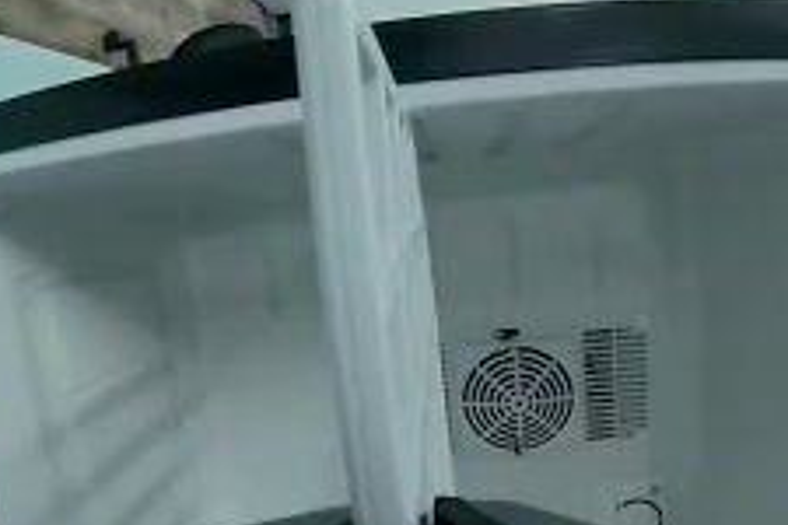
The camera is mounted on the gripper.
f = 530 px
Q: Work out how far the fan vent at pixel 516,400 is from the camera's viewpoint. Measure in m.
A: About 0.378 m.
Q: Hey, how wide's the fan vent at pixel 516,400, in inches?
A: Probably around 3.2 in.
